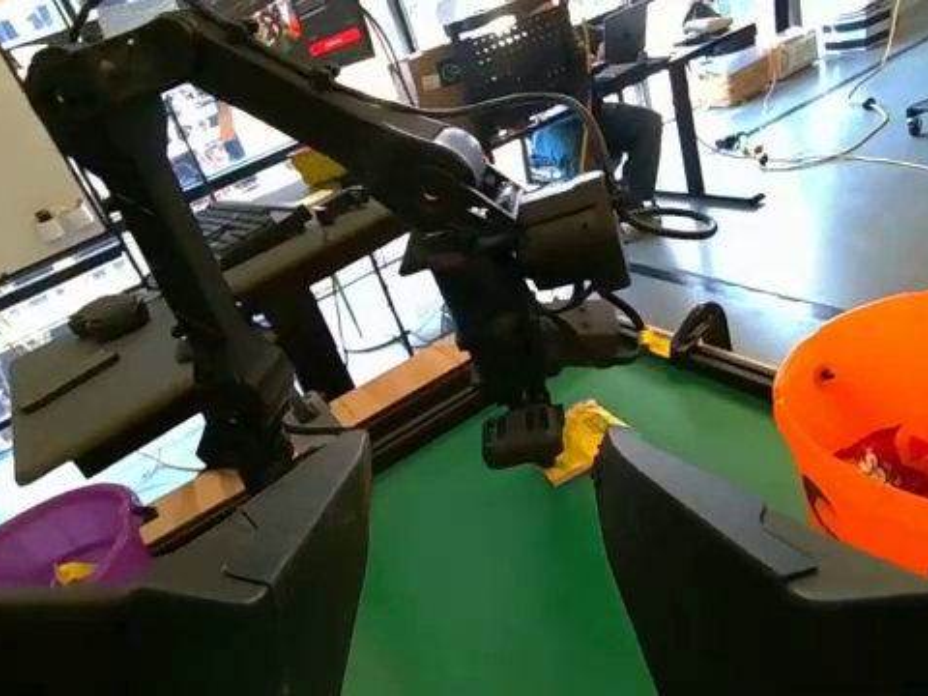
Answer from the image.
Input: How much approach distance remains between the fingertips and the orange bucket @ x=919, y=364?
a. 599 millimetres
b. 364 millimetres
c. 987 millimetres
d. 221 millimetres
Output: d
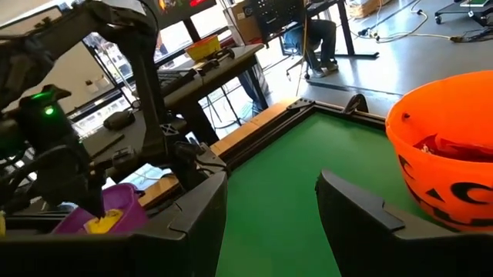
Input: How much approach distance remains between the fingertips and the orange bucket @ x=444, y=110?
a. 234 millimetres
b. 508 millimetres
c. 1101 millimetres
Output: a
